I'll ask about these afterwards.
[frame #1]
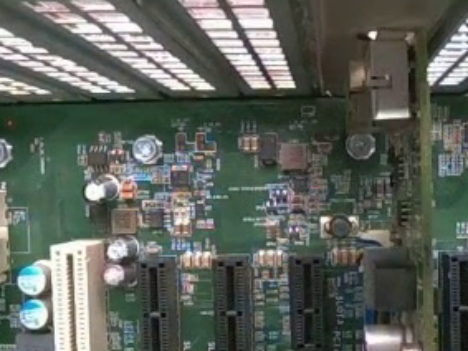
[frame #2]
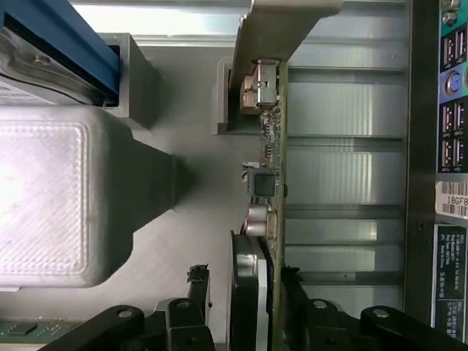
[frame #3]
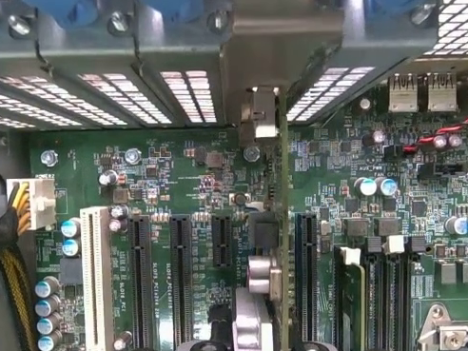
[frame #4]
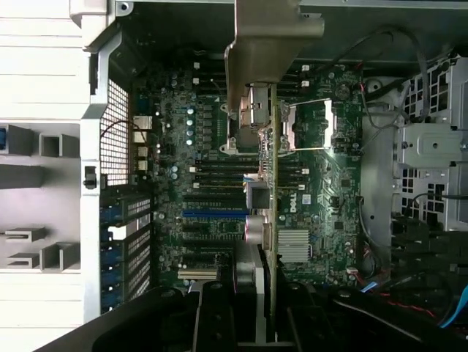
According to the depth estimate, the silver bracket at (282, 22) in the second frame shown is 0.079 meters from the camera.
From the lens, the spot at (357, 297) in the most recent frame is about 0.100 meters away.
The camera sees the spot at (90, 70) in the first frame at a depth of 0.143 meters.
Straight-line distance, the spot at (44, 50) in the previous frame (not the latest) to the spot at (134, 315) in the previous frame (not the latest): 0.142 meters.
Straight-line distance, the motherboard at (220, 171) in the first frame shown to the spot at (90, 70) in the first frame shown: 0.053 meters.
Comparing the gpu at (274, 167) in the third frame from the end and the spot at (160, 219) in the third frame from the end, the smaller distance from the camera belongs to the gpu at (274, 167) in the third frame from the end.
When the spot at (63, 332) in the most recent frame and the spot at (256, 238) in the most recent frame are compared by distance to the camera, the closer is the spot at (256, 238) in the most recent frame.
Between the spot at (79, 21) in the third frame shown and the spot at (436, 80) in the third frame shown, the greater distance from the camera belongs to the spot at (436, 80) in the third frame shown.
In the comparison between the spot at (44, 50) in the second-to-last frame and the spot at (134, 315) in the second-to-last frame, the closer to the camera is the spot at (44, 50) in the second-to-last frame.
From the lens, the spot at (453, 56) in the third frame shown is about 0.152 meters away.
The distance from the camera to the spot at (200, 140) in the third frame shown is 0.188 meters.
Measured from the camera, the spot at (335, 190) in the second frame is 0.198 meters away.
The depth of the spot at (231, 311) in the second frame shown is 0.116 meters.
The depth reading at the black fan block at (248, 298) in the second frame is 0.115 meters.
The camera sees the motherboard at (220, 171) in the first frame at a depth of 0.184 meters.
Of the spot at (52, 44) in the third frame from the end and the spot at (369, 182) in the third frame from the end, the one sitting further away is the spot at (369, 182) in the third frame from the end.
